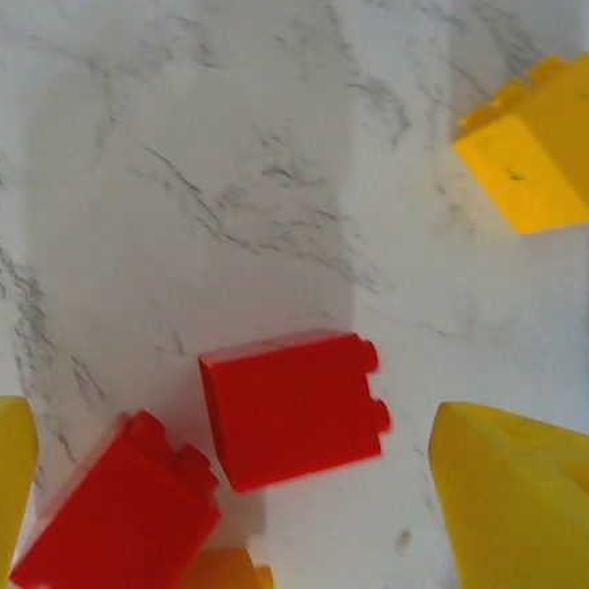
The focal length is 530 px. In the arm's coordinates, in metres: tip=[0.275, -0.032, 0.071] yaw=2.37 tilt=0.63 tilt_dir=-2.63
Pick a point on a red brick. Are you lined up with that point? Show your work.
Red brick: at (292, 408)
Spot straight below the gripper: (206, 397)
Error right in the image ≈ 0.020 m
Error up in the image ≈ -0.002 m
Image right, in the arm's axes = (cos(yaw), sin(yaw)) = (cos(2.37), sin(2.37)) = (-0.717, 0.697)
Image up, in the arm's axes = (-sin(yaw), cos(yaw)) = (-0.697, -0.717)
Move = error right × image right + error up × image up = 0.020 × (-0.717, 0.697) + (-0.002) × (-0.697, -0.717) = (-0.013, 0.015) m
Target = tip + move = (0.275, -0.032) + (-0.013, 0.015) = (0.262, -0.017) m
Distance to move = √((-0.013)² + 0.015²) = 0.01985 m
Lined up (within 0.02 m)? 0.01985 < 0.02, so yes
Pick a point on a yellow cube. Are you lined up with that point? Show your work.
Yellow cube: at (556, 143)
Spot straight below the gripper: (206, 397)
Error right in the image ≈ 0.096 m
Error up in the image ≈ 0.068 m
Image right, in the arm's axes = (cos(yaw), sin(yaw)) = (cos(2.37), sin(2.37)) = (-0.717, 0.697)
Image up, in the arm's axes = (-sin(yaw), cos(yaw)) = (-0.697, -0.717)
Move = error right × image right + error up × image up = 0.096 × (-0.717, 0.697) + 0.068 × (-0.697, -0.717) = (-0.116, 0.018) m
Target = tip + move = (0.275, -0.032) + (-0.116, 0.018) = (0.159, -0.014) m
Distance to move = √((-0.116)² + 0.018²) = 0.117 m
Lined up (within 0.02 m)? 0.117 ≥ 0.02, so no
